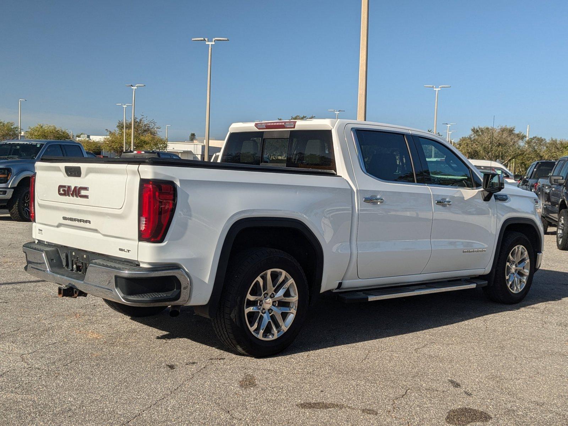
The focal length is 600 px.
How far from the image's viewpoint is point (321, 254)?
498 cm

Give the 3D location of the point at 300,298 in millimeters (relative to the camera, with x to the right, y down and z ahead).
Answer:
(134, 693, 4879)

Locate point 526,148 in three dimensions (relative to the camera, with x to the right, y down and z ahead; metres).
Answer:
(24.13, -6.45, 59.91)

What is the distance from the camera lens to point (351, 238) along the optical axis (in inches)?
205

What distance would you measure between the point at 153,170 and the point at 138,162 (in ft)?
0.55

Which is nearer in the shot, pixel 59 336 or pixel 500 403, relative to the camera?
pixel 500 403

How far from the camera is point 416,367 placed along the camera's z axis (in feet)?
15.0

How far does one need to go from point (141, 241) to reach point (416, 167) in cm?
300

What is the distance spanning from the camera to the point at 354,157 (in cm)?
542

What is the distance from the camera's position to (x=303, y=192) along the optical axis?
4840mm

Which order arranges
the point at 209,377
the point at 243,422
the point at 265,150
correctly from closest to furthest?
1. the point at 243,422
2. the point at 209,377
3. the point at 265,150

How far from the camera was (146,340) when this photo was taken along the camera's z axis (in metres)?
5.07

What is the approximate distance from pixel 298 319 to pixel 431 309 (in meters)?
2.33

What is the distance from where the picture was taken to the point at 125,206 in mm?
4168

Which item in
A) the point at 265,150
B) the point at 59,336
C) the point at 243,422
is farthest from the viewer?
the point at 265,150

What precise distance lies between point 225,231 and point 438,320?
2.83 metres

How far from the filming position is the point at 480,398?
13.1ft

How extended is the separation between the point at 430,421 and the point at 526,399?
845 millimetres

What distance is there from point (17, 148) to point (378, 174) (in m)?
11.7

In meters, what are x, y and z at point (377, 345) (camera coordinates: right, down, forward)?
(0.80, 1.13, 5.15)

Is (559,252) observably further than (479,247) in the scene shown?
Yes

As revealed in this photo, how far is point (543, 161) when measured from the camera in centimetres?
1861
